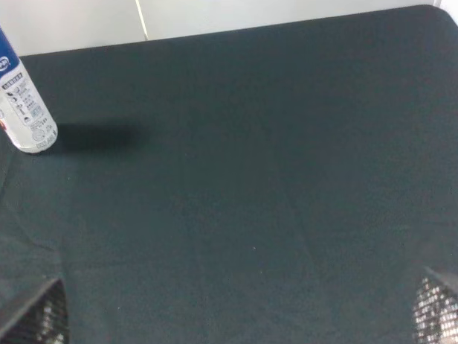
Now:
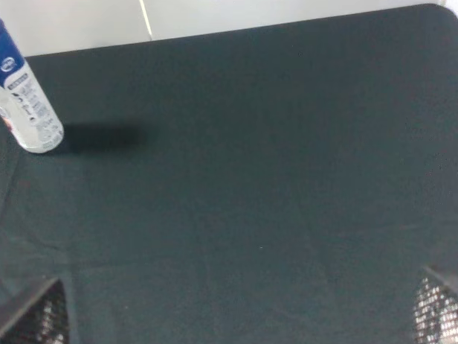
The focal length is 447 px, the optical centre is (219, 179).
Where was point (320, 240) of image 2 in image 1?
[314, 241]
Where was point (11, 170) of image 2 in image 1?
[4, 169]
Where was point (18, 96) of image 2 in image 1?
[12, 95]
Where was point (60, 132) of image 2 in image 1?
[54, 132]
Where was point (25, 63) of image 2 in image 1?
[20, 63]
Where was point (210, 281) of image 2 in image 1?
[202, 282]
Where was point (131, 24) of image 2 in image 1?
[126, 24]
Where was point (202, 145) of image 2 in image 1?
[196, 145]
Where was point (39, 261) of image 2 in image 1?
[31, 261]
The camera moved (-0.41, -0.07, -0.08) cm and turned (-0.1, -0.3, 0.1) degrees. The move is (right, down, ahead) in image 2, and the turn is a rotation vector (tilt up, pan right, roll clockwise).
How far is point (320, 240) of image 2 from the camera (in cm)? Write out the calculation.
Same point in image 1: (314, 241)
Lens distortion: small
Corrected for the turn = (314, 241) rotated by (0.1, 0.3, -0.1) degrees = (317, 240)
Disparity in x = 317 - 320 = -3 px, too small to triangulate
Depth ≈ 39.9 cm
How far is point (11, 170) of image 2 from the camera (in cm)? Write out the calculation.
Same point in image 1: (4, 169)
Lens distortion: small
Corrected for the turn = (4, 169) rotated by (0.1, 0.3, -0.1) degrees = (7, 169)
Disparity in x = 7 - 11 = -4 px, too small to triangulate
Depth ≈ 49.7 cm
